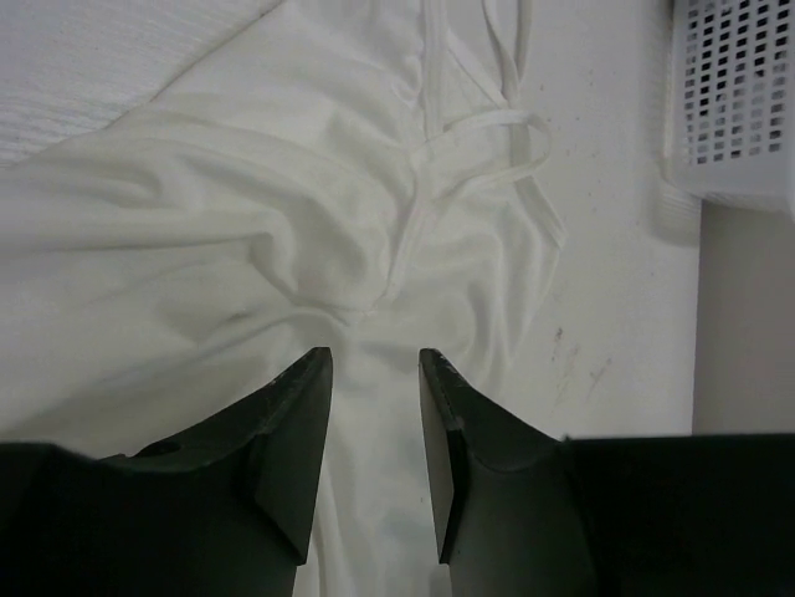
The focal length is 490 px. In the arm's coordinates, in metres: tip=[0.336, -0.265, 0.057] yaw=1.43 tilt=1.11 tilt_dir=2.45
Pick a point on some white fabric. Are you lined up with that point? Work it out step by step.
White fabric: pixel (327, 187)
Where the gripper would land if it went straight down: (291, 349)
Offset right in the image ≈ 0.015 m
Offset up in the image ≈ 0.062 m
Image right, in the arm's axes = (cos(yaw), sin(yaw)) = (cos(1.43), sin(1.43)) = (0.140, 0.990)
Image up, in the arm's axes = (-sin(yaw), cos(yaw)) = (-0.990, 0.140)
Move = offset right * image right + offset up * image up = 0.015 * (0.140, 0.990) + 0.062 * (-0.990, 0.140) = (-0.059, 0.024) m
Target = tip + move = (0.336, -0.265) + (-0.059, 0.024) = (0.277, -0.241) m
Length of the move = sqrt((-0.059)^2 + 0.024^2) = 0.064 m
Lined up (within 0.02 m)? 0.064 >= 0.02, so no
